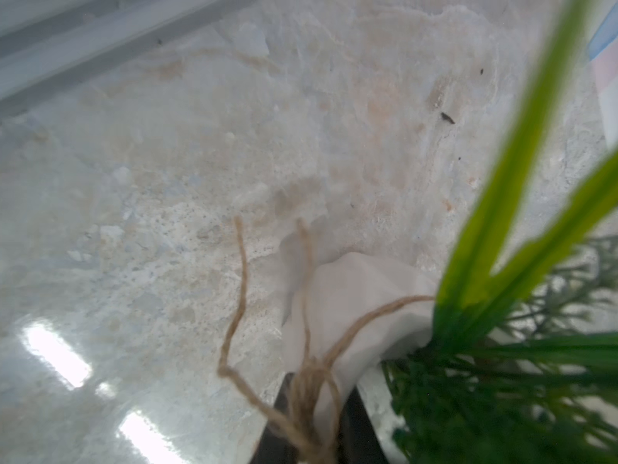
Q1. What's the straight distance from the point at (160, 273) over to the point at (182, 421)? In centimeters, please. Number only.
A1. 7.2

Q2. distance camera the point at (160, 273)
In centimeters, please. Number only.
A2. 12.5

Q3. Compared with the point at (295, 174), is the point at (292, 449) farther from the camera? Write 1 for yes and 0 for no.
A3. 0

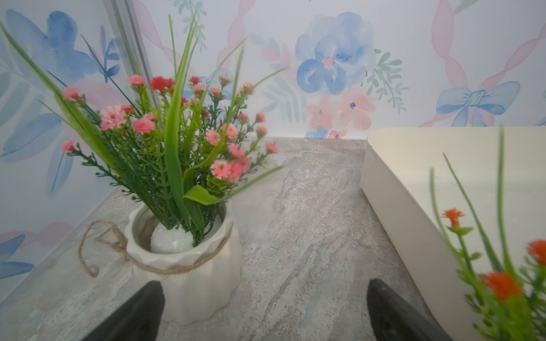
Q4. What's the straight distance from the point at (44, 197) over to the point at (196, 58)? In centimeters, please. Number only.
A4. 33.0

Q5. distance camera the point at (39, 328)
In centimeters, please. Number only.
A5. 17.2

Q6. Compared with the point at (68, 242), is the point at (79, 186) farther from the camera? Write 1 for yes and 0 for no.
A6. 1

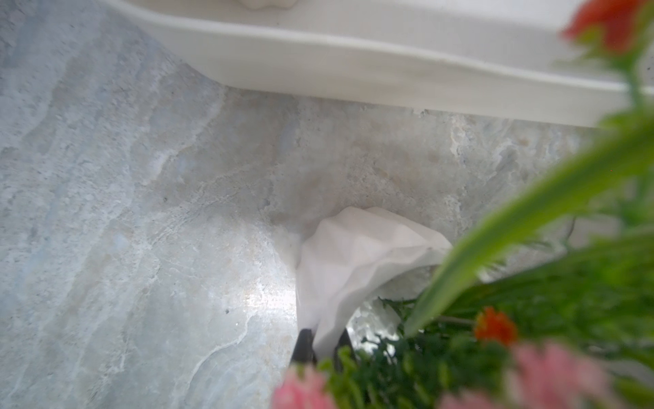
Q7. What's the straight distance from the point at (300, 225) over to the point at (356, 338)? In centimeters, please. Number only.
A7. 7.2

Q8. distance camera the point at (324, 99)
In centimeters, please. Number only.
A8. 14.3

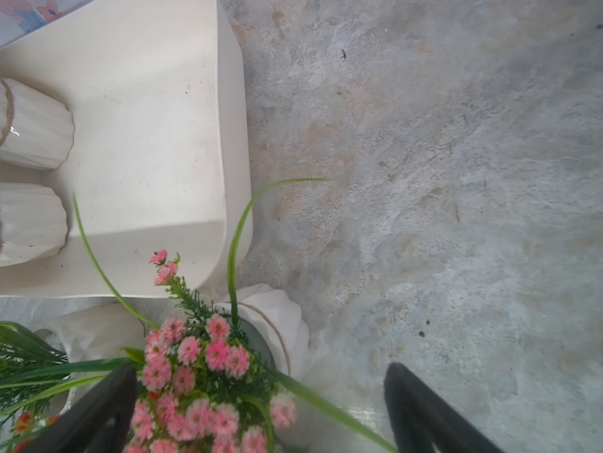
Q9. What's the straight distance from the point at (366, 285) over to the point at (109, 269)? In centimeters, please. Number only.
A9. 29.1

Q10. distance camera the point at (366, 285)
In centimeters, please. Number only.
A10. 24.0

